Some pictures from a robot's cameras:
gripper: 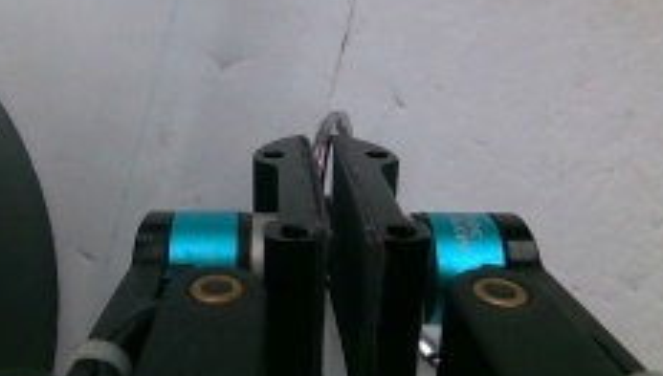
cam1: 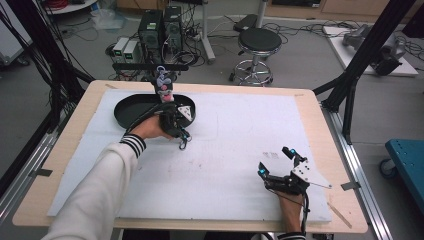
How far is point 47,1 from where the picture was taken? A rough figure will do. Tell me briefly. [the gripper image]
Roughly 13 centimeters from the viewpoint.

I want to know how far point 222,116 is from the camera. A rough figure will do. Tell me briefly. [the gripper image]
Depth: 13 centimeters.

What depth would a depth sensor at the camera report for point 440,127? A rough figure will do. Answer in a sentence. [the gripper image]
I'd estimate 13 centimeters.

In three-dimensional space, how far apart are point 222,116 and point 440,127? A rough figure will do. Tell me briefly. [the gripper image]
roughly 4 centimeters

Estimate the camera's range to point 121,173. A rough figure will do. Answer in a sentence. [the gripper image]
Point 121,173 sits about 12 centimeters away.

